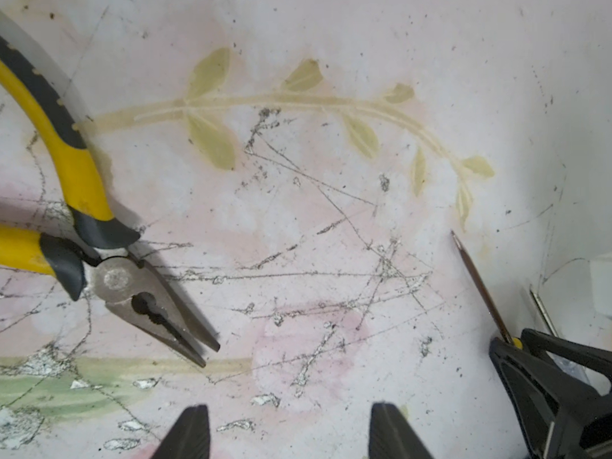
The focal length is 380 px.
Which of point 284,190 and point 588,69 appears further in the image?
point 588,69

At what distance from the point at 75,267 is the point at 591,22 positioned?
33.5 centimetres

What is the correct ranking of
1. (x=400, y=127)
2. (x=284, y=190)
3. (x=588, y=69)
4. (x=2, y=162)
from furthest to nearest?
(x=588, y=69) > (x=400, y=127) > (x=284, y=190) > (x=2, y=162)

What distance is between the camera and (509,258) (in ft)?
0.905

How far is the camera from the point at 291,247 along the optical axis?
0.201 meters

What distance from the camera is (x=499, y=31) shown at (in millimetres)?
228

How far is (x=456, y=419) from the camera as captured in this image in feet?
0.951

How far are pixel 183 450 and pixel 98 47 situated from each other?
0.140 m

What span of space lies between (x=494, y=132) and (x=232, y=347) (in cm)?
19.8

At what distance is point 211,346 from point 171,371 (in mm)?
24

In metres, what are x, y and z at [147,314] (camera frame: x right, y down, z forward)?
(-0.070, 0.035, 0.168)

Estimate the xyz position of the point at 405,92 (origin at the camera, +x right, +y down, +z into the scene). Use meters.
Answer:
(0.054, -0.070, 0.210)

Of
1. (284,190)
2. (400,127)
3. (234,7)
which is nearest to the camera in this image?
(234,7)

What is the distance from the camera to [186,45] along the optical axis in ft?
0.520

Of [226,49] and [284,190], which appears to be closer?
[226,49]

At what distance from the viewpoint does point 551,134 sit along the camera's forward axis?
267 mm

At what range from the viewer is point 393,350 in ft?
0.815

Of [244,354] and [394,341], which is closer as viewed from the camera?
[244,354]

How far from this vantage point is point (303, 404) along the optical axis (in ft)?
0.746

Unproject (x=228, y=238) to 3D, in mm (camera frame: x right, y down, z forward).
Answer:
(-38, 4, 186)

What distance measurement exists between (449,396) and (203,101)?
247 mm

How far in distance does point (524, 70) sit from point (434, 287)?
0.140 metres

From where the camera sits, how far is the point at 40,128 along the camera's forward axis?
5.24 inches
